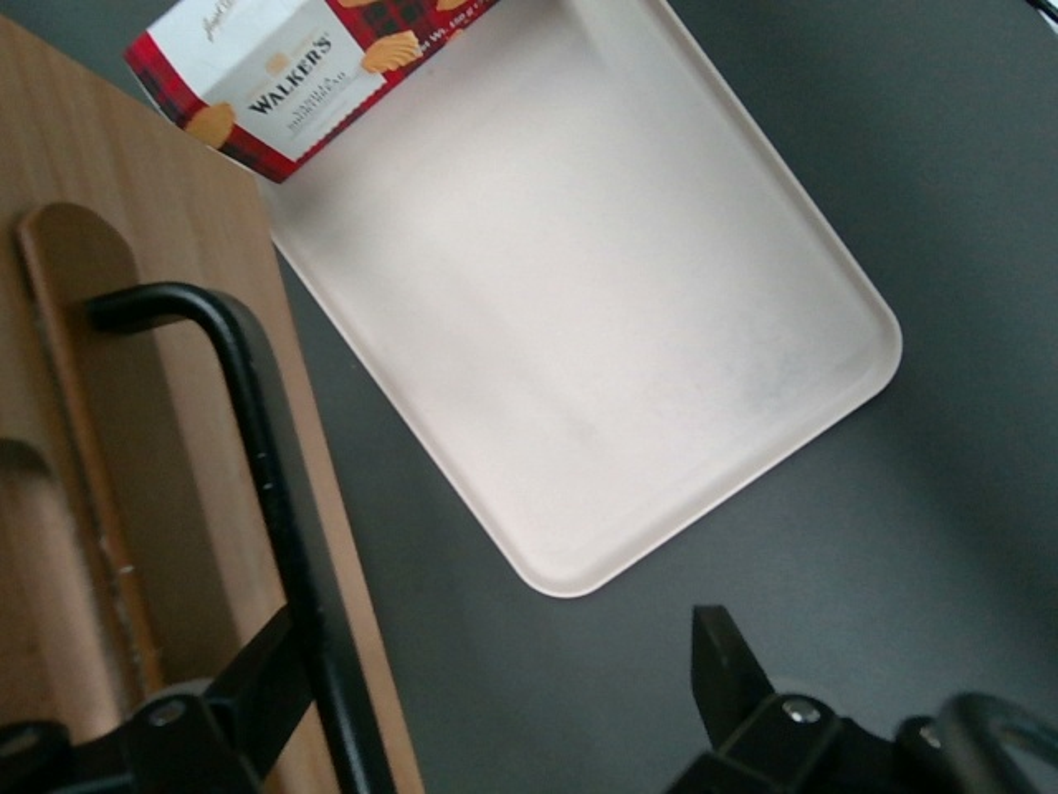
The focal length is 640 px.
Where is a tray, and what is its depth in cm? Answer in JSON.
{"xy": [559, 243], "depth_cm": 38.3}
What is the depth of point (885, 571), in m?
0.382
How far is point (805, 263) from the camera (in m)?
0.372
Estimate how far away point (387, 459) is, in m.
0.402
